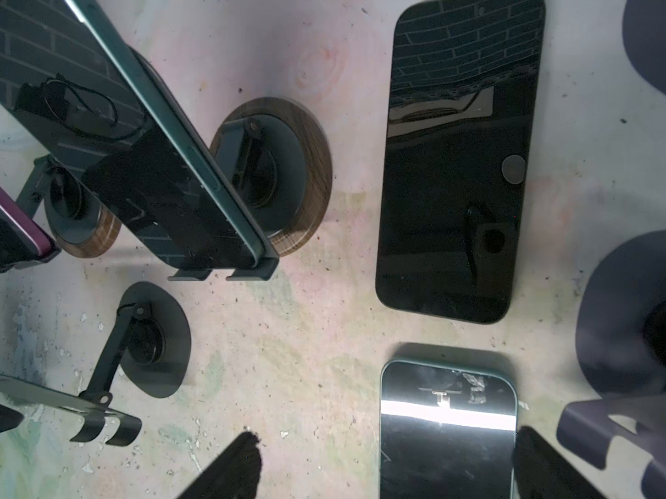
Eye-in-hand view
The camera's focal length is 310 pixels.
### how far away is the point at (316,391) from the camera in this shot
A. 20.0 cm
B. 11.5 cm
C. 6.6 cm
A

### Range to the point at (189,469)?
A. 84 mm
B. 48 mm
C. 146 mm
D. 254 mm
D

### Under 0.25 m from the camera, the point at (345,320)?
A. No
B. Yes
B

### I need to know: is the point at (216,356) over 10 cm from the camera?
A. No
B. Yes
B

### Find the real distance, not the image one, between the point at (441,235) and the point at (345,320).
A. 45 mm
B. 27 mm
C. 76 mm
C

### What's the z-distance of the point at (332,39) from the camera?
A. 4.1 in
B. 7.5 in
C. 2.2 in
B

